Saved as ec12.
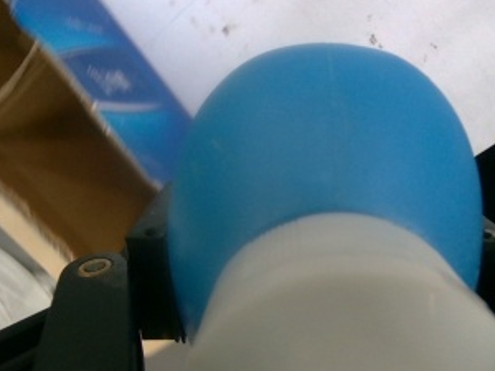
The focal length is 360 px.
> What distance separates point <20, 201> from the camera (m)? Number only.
0.262
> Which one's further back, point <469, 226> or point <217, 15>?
point <217, 15>
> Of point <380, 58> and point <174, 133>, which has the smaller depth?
point <380, 58>
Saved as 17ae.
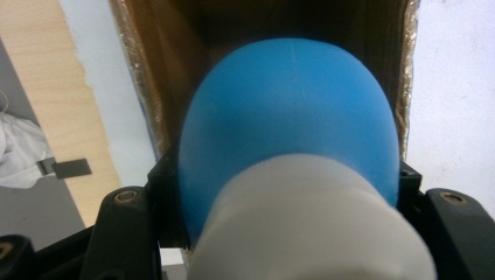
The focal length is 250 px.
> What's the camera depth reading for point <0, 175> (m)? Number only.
0.990
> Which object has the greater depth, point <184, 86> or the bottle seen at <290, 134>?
point <184, 86>
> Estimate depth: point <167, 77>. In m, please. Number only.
0.114
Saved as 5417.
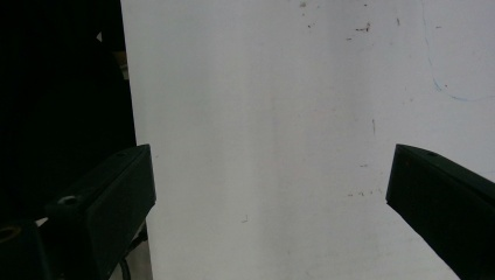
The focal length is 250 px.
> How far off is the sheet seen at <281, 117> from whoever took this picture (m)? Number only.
0.252
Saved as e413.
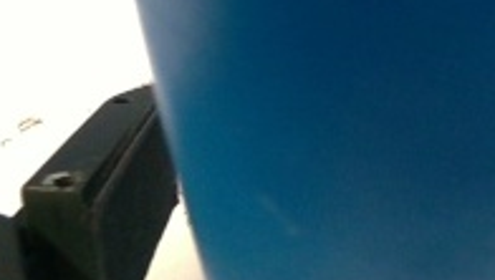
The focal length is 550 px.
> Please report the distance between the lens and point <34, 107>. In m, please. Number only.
0.209
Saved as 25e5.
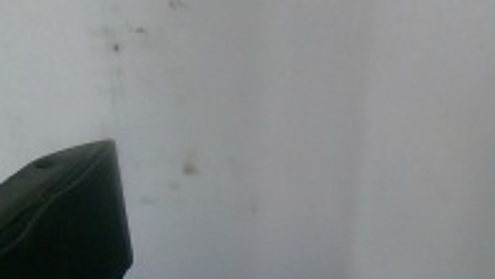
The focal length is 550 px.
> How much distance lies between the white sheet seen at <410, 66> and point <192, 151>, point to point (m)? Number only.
0.128
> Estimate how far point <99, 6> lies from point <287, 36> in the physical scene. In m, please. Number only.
0.100
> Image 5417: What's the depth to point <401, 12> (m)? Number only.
0.248
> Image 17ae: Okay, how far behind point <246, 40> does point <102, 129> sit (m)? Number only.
0.048
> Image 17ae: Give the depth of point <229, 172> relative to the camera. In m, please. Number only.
0.079
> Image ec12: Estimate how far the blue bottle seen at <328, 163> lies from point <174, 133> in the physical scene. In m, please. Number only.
0.261
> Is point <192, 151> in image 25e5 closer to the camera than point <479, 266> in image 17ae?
nope
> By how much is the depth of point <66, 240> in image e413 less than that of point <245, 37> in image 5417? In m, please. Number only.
0.181
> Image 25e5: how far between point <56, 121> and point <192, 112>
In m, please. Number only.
0.078
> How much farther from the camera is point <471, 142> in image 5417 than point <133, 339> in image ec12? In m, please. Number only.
0.176
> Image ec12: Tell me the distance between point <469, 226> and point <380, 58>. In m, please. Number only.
0.047
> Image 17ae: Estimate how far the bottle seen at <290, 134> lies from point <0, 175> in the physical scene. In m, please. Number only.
1.350
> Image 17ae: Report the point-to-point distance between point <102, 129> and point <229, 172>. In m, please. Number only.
0.261
